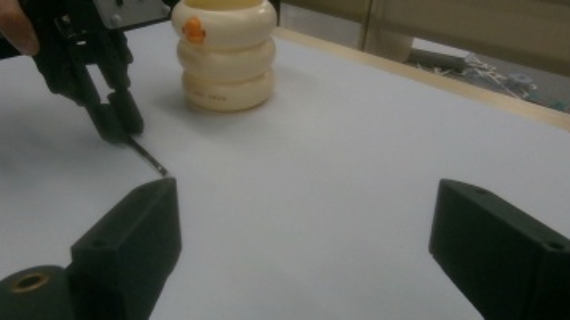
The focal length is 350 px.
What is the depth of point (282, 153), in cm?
31.2
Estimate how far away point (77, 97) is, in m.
0.275
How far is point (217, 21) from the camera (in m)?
0.303
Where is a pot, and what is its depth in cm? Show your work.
Position in the image: (225, 50)
Opposite edges: (177, 52), (274, 52)
Size in pixels = 274 - 177 = 97 px
True size ~ 9.6 cm
Depth = focal length * true size / size in pixels = 350 * 9.6 / 97 = 34.6 cm
